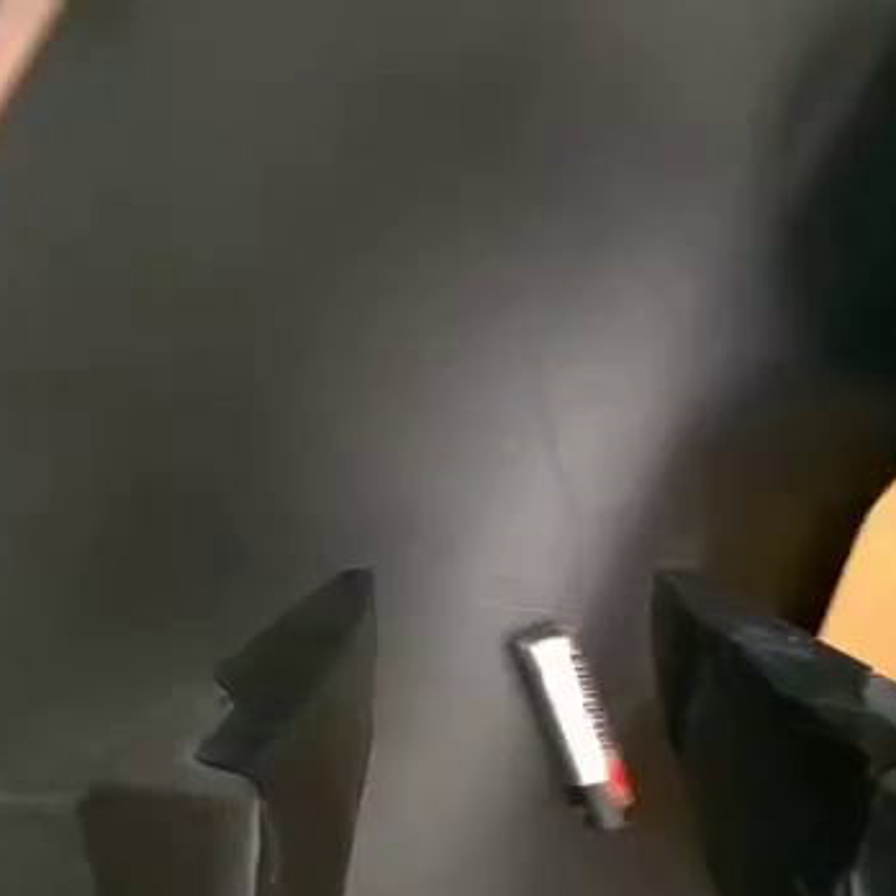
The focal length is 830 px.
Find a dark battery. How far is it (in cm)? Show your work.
Pixel: (553, 663)
Opposite edges: (537, 624), (615, 828)
Size in the image = √((615 − 537)² + (828 − 624)²) = 218 px
Physical size ≈ 5.7 cm
Depth = focal length × physical size ÷ size in the image = 830 × 5.7 ÷ 218 = 21.7 cm
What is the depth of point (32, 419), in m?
0.20
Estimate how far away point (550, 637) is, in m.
0.21
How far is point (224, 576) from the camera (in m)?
0.20
